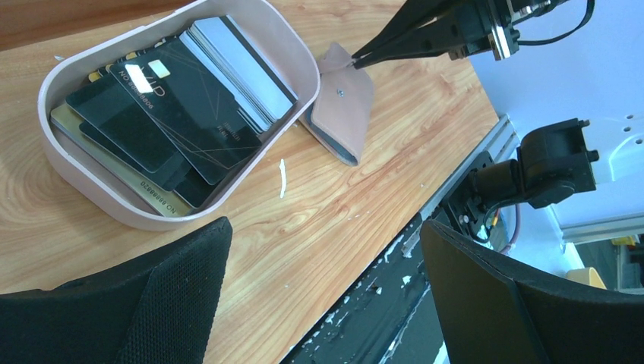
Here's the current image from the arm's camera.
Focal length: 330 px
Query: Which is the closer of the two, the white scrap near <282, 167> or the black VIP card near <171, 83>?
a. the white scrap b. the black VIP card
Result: b
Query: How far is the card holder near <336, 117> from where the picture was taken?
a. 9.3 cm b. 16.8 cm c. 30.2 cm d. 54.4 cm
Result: c
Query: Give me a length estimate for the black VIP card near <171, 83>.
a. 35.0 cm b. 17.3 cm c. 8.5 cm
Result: c
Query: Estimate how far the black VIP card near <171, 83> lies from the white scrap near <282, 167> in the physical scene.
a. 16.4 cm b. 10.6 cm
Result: b
